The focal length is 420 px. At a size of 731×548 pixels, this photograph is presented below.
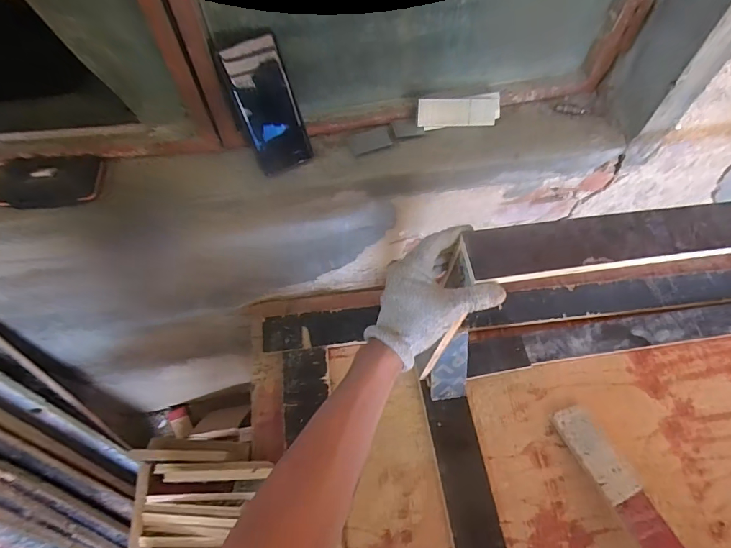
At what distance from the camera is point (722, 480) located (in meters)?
0.712

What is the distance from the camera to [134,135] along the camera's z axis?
1.883ft

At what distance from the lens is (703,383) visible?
79.5 cm

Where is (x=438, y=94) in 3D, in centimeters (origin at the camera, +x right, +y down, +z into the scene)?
(10.7, -26.2, 61.1)

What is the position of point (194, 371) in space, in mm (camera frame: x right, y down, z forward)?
(-436, 249, 1067)

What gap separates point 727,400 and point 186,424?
1.356 meters

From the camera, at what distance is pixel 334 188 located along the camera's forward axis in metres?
0.588

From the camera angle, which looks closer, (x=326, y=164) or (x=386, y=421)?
(x=326, y=164)

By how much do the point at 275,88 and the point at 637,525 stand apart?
2.616 ft

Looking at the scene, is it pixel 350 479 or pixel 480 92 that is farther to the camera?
pixel 480 92

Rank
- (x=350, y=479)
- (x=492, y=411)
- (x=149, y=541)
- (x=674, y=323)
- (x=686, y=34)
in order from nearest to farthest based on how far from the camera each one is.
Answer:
(x=350, y=479) < (x=686, y=34) < (x=149, y=541) < (x=492, y=411) < (x=674, y=323)

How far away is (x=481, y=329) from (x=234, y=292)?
1.585 feet

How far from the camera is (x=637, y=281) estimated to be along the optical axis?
2.914 ft

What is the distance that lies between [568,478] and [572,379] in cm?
17.4

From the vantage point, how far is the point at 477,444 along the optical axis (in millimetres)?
717

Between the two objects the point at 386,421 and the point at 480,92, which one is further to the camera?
the point at 386,421

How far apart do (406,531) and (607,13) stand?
2.656ft

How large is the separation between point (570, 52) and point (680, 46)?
14.6 centimetres

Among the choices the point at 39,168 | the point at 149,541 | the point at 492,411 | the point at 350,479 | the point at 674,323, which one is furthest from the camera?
the point at 674,323

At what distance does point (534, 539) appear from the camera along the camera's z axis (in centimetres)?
66.8

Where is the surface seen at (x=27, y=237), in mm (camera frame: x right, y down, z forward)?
(-469, -50, 581)

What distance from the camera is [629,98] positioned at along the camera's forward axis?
602 millimetres

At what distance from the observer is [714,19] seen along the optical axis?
1.484 ft
